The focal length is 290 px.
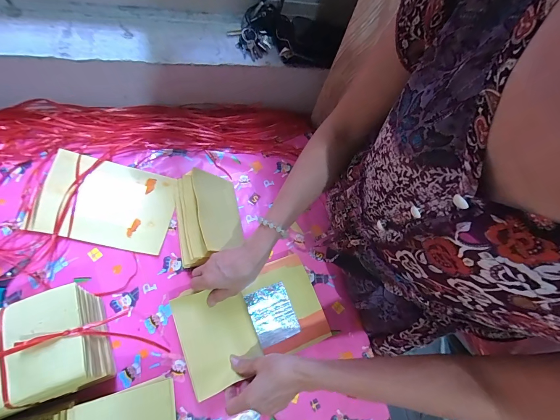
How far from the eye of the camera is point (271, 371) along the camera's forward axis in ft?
1.324

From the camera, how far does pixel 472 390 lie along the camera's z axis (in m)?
0.302

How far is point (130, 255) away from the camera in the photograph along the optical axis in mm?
534

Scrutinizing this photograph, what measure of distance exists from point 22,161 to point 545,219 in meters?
0.767

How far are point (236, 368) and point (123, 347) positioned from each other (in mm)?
192

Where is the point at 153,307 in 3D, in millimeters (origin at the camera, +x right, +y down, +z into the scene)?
(-221, 171, 510)

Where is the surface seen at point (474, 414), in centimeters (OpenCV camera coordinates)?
(20.0, 21.0, 30.0)

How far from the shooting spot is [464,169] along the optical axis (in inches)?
8.65

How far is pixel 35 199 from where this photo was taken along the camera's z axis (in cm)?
53.1

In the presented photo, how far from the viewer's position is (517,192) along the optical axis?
0.607 feet

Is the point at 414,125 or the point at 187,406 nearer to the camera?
the point at 414,125

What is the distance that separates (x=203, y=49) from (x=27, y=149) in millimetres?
396

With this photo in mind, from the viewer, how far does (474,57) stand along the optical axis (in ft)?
0.659

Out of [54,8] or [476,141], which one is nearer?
[476,141]

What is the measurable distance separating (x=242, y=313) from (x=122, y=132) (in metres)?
0.443

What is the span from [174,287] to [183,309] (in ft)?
0.209

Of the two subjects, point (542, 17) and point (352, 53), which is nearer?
point (542, 17)

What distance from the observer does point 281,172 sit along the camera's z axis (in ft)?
2.154

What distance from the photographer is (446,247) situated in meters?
0.235

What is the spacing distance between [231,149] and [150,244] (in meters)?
0.264

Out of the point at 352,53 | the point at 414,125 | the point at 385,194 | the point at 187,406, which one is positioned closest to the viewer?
the point at 414,125

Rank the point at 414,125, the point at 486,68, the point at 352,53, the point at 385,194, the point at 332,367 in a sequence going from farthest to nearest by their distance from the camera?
the point at 352,53
the point at 332,367
the point at 385,194
the point at 414,125
the point at 486,68

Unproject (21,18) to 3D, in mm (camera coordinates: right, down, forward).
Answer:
(-484, -358, 545)
